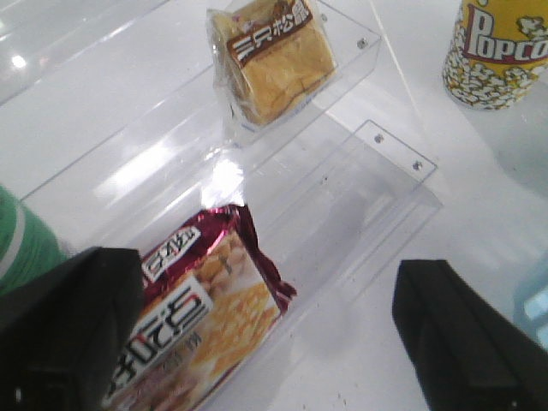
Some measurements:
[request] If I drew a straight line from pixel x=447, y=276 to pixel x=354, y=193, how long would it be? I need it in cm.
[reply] About 30.5 centimetres apart.
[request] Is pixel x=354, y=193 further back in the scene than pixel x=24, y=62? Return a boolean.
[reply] False
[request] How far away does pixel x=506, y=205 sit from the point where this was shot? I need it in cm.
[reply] That's 38.5 centimetres.
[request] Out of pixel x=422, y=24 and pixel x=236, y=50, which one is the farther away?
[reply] Farther: pixel x=422, y=24
